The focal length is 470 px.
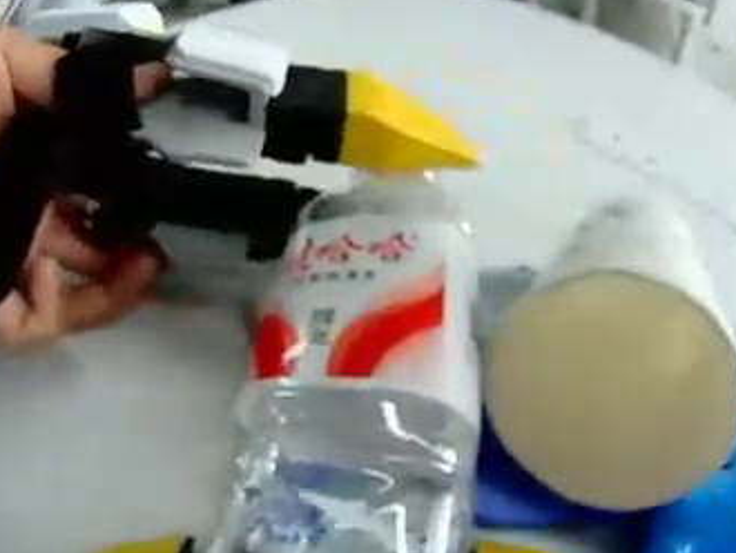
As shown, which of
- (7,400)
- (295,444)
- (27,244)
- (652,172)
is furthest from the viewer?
(652,172)

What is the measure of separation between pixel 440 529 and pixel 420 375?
30mm

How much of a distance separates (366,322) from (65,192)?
0.352 feet

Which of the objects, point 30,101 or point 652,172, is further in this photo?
point 652,172

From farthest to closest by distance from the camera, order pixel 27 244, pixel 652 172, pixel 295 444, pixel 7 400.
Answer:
1. pixel 652 172
2. pixel 7 400
3. pixel 27 244
4. pixel 295 444

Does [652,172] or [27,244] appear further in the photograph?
[652,172]

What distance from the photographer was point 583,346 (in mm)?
95

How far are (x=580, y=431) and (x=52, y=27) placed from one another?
203 millimetres

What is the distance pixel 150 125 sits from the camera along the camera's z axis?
12.2 cm

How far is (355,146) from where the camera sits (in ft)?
0.423

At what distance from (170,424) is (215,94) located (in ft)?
0.335

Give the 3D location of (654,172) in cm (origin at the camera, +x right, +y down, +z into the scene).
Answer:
(21.7, -8.4, 30.6)

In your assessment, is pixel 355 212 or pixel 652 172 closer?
pixel 355 212

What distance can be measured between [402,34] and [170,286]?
1.339 ft

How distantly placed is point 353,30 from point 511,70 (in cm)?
17.1

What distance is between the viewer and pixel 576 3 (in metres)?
1.457

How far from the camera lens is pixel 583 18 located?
1.452 meters

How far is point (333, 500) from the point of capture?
3.10 inches

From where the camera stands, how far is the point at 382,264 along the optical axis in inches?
4.26

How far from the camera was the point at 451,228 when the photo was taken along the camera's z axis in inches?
4.69

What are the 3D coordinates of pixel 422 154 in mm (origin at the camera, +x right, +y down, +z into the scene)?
(16, -35, 132)

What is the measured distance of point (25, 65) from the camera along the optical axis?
106 mm

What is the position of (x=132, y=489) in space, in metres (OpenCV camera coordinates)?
(-0.070, 0.063, 0.119)
